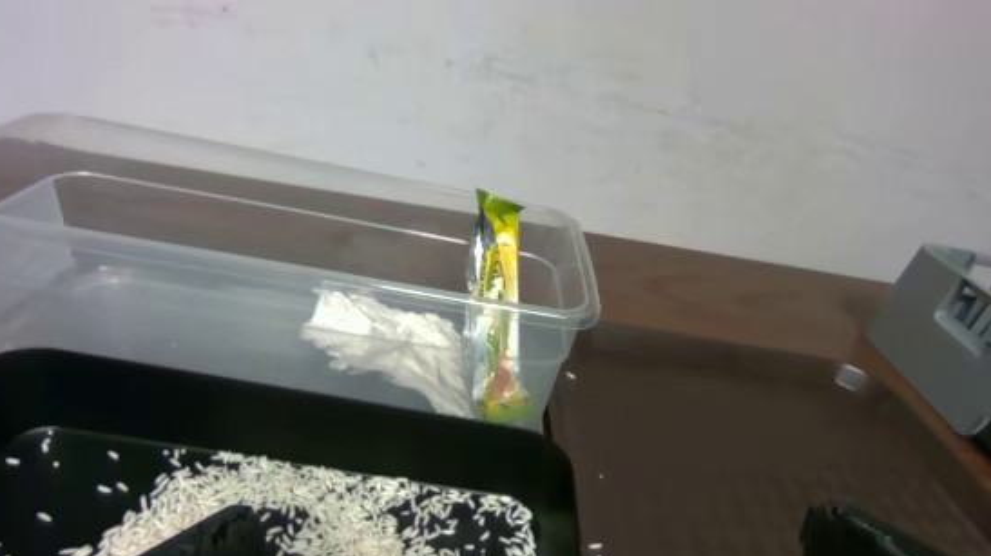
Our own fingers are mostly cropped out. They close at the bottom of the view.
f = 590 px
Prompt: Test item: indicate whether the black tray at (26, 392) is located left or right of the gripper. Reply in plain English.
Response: Left.

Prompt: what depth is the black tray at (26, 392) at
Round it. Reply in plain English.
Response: It's roughly 26 centimeters from the lens.

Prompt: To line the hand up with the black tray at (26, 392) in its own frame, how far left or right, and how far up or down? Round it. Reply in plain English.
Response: Shift 23 centimeters left and 7 centimeters down.

